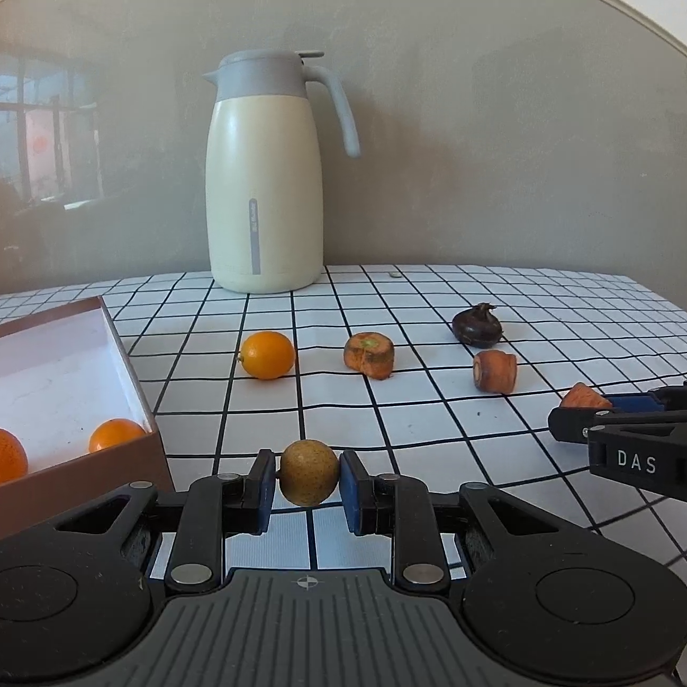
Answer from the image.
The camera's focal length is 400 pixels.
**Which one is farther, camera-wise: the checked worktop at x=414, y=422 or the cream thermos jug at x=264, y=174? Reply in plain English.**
Ranking the checked worktop at x=414, y=422 and the cream thermos jug at x=264, y=174 by depth, the farther comes out as the cream thermos jug.

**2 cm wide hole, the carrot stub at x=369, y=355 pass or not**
no

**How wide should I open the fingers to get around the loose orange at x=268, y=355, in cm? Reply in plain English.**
The estimated width of the loose orange at x=268, y=355 is 3.9 cm.

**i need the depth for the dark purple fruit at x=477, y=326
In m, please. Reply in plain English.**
Looking through the camera, the dark purple fruit at x=477, y=326 is about 0.309 m away.

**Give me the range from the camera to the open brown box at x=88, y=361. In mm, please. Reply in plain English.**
The range from the camera to the open brown box at x=88, y=361 is 299 mm.

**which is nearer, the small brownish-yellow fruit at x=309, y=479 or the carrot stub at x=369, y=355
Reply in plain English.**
Of the carrot stub at x=369, y=355 and the small brownish-yellow fruit at x=309, y=479, the one nearer the lens is the small brownish-yellow fruit.

